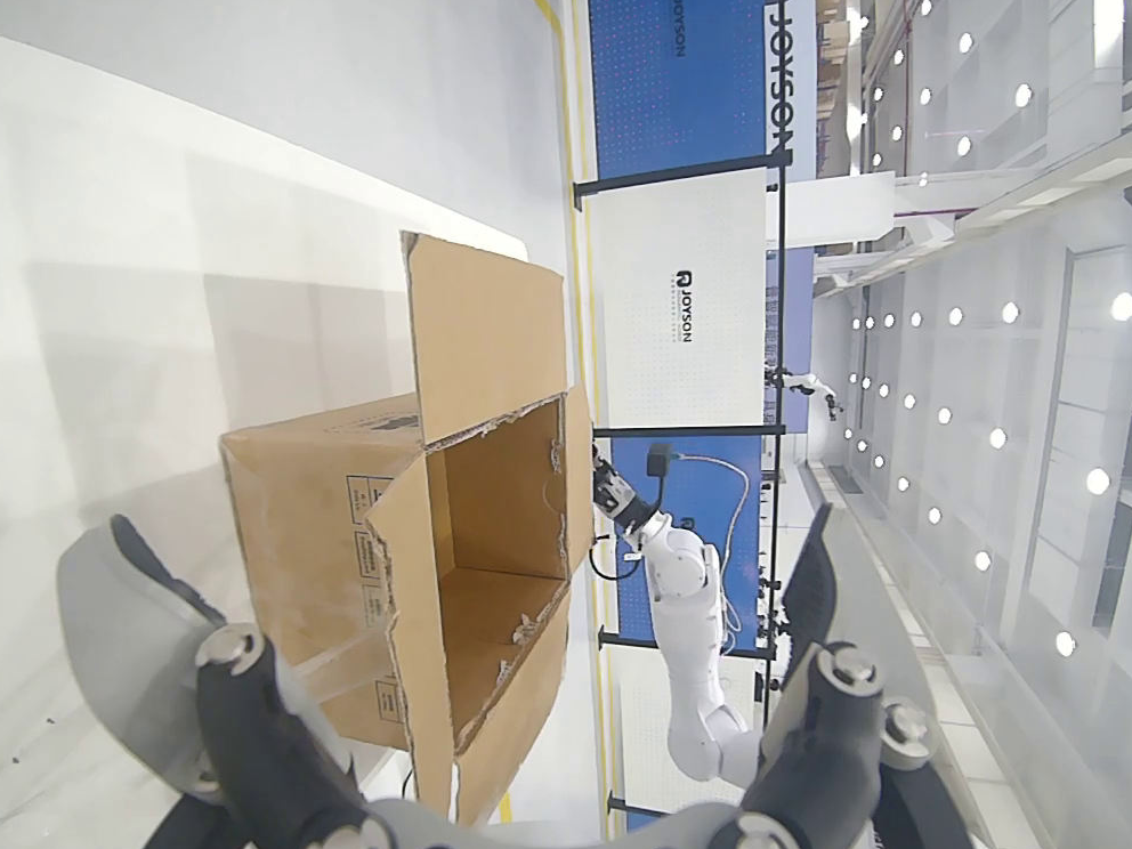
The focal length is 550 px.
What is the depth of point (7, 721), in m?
0.26
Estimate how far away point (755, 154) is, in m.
2.81
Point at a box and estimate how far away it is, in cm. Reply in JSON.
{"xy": [412, 536], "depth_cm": 32.3}
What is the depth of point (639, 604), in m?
3.81
